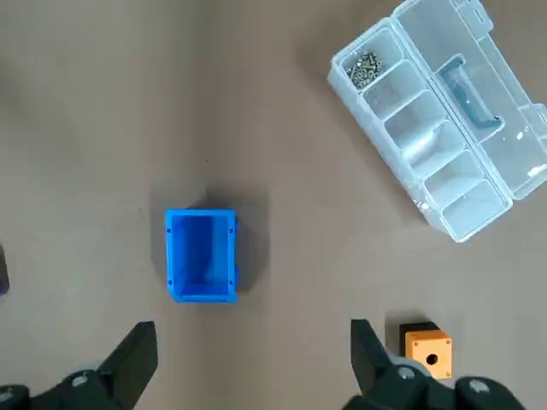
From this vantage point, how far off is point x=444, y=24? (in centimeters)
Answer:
53.2 cm
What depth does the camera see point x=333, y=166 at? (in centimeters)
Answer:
60.6 cm
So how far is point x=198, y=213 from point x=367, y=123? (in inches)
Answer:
12.3 in
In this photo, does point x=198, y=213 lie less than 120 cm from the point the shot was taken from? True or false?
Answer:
true
